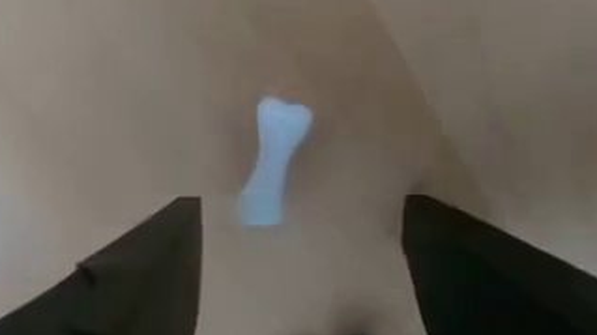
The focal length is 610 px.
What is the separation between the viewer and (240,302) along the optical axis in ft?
0.406

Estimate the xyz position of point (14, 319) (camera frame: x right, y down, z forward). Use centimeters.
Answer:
(-2.9, 1.5, 6.1)

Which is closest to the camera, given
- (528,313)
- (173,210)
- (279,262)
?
(528,313)

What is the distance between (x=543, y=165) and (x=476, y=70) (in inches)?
0.73

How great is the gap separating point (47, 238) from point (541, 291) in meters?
0.099

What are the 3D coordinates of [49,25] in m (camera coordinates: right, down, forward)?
(-0.046, -0.026, 0.107)

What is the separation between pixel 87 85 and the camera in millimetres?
111

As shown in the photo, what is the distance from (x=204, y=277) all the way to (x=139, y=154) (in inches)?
1.12

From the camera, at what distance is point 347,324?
12.0 centimetres

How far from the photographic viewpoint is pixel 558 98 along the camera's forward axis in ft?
0.307

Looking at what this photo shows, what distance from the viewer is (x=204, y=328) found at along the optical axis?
0.129m

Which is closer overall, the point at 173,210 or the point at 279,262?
the point at 173,210

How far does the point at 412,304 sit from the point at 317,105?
0.134 ft

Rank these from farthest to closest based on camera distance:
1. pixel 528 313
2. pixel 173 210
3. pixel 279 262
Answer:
pixel 279 262
pixel 173 210
pixel 528 313

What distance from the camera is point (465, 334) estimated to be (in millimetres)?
89

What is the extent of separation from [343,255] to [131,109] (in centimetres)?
4.7

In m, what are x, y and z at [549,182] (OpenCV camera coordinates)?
(0.039, 0.002, 0.099)

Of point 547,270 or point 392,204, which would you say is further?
point 392,204

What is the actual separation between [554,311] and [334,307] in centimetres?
5.5

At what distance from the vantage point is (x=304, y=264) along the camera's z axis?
0.116 meters

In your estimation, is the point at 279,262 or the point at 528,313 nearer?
the point at 528,313

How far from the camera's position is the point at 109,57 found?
4.22 inches

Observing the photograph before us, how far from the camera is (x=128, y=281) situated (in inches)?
2.74
